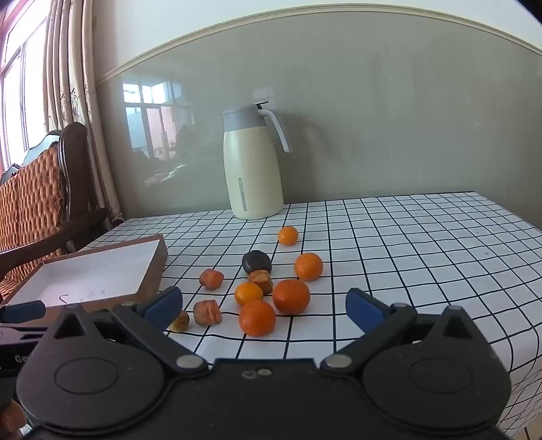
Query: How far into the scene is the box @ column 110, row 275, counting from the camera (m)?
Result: Somewhere near 0.418 m.
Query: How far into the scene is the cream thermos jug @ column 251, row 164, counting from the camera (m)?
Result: Somewhere near 0.564 m.
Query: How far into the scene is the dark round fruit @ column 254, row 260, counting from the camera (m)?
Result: Somewhere near 0.364 m.
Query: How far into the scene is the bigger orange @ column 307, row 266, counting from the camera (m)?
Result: Somewhere near 0.326 m.
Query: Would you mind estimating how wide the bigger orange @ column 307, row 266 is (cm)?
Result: 3.8 cm wide.
